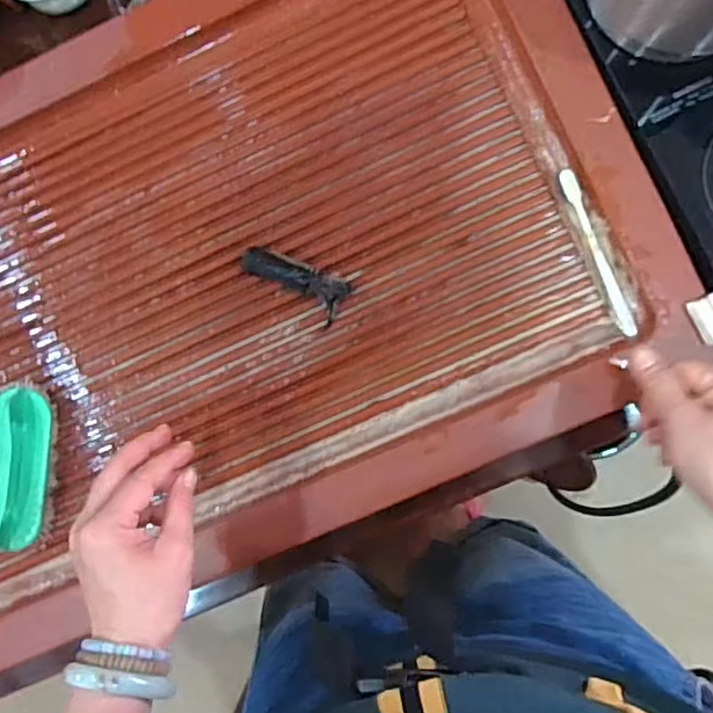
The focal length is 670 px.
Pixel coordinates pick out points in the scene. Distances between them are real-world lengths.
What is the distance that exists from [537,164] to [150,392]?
373 millimetres

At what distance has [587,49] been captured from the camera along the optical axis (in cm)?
55.2

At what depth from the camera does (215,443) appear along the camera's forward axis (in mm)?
554

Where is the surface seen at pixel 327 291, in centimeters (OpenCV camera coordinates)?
(-2.5, -5.2, 53.9)

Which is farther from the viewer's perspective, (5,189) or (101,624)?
(5,189)

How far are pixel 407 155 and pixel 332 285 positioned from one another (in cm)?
12.8

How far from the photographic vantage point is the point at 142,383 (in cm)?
55.5

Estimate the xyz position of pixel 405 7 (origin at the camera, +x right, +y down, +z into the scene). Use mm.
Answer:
(39, -293, 566)

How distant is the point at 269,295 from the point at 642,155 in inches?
12.58

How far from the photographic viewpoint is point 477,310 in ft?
1.842

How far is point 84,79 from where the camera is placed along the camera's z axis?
56.9 centimetres

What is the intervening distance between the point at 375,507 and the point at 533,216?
27.2 cm

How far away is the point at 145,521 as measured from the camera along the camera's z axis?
1.489ft

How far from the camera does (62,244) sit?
1.841 feet

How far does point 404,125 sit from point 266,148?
0.118 m

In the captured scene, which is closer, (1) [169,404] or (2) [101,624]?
(2) [101,624]

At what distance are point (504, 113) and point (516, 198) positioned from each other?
0.072 metres

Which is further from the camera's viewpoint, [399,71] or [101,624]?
[399,71]

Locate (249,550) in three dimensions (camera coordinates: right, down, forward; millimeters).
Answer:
(-89, 158, 547)

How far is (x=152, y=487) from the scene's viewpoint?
41.9 cm

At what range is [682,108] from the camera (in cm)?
54.3
